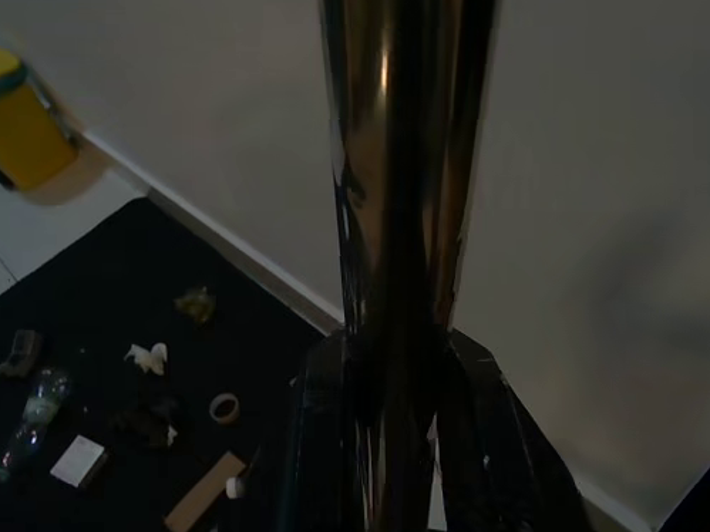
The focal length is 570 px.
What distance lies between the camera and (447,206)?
0.07m

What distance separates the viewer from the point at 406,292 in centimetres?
7.9

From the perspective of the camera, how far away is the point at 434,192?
71mm

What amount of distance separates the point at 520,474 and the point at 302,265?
2.570ft

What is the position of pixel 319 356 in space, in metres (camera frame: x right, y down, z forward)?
(-0.006, 0.014, 0.089)

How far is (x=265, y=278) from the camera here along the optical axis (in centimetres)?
96.9

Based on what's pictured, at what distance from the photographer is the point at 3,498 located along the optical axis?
2.744 feet

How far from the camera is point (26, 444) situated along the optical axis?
869 millimetres

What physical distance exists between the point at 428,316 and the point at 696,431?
18.25 inches

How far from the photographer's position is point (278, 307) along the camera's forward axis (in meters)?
0.96

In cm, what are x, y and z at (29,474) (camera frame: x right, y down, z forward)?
(-49.2, 31.5, 85.1)

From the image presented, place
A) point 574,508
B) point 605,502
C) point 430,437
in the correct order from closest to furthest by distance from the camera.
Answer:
1. point 574,508
2. point 430,437
3. point 605,502

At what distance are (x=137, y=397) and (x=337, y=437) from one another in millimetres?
914

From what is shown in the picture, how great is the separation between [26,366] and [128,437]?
24.3 cm

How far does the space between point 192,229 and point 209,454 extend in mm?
449

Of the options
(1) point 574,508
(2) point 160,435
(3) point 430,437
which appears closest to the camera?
(1) point 574,508

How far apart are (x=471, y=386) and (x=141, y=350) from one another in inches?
35.78

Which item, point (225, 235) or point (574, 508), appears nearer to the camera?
point (574, 508)

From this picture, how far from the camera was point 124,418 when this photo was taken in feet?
2.83

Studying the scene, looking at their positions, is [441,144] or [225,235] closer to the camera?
[441,144]

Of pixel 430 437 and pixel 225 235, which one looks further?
pixel 225 235

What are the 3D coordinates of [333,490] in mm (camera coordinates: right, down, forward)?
(-2, 25, 64)

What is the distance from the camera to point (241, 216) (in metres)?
0.90
